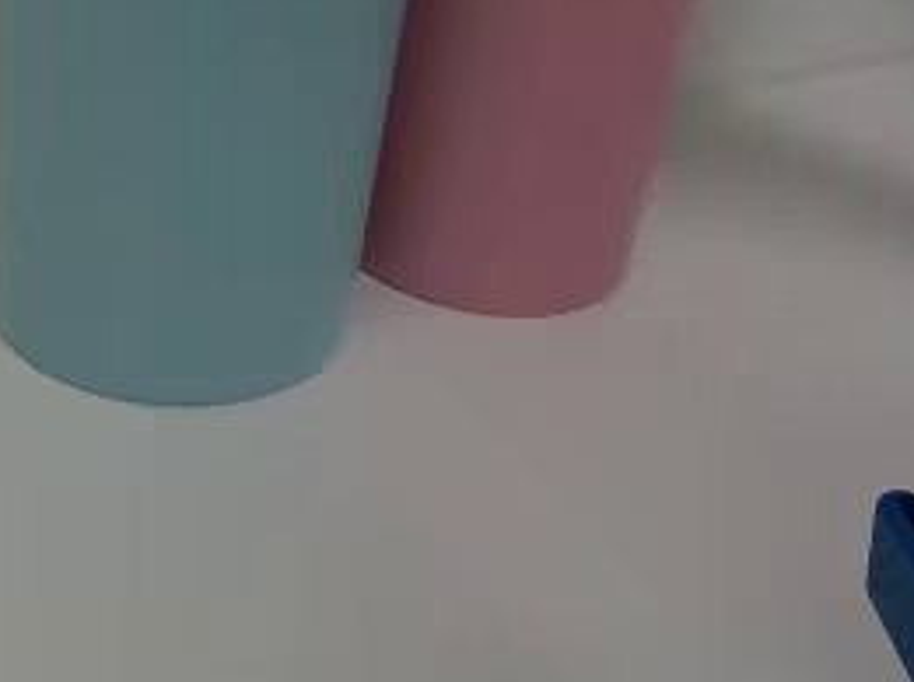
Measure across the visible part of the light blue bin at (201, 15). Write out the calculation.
True size ≈ 13.1 cm
Opposite edges: (1, 48), (383, 101)
Size in the image = √((383 - 1)² + (101 - 48)²) = 386 px
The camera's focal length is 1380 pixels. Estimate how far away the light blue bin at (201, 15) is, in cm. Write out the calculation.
Distance from the camera = focal length × true size / size in the image = 1380 × 13.1 / 386 = 46.8 cm
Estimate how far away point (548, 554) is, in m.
0.443
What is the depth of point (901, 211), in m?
0.728
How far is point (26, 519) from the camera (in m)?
0.427
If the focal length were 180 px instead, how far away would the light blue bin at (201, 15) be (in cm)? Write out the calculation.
Distance from the camera = focal length × true size / size in the image = 180 × 13.1 / 386 = 6.1 cm
